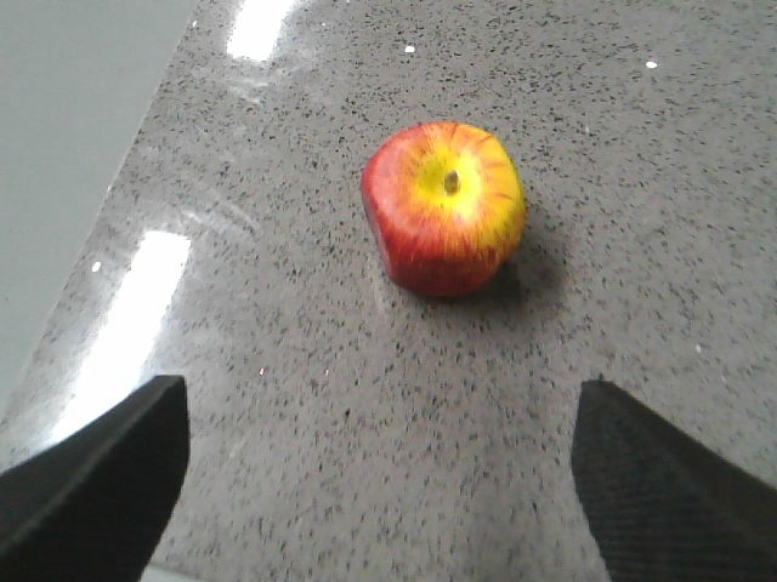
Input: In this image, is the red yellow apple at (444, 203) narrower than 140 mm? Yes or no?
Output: Yes.
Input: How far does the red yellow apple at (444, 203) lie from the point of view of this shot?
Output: Roughly 239 mm.
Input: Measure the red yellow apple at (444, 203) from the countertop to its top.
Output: Roughly 66 mm.
